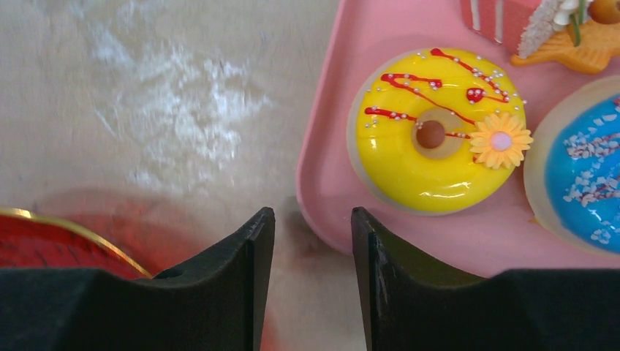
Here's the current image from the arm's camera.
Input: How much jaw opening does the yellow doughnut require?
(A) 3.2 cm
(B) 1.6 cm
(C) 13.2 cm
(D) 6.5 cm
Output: D
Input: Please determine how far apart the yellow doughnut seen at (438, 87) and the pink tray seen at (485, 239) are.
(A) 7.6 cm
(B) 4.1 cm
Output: A
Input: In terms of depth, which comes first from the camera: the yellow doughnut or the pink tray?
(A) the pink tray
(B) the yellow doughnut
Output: B
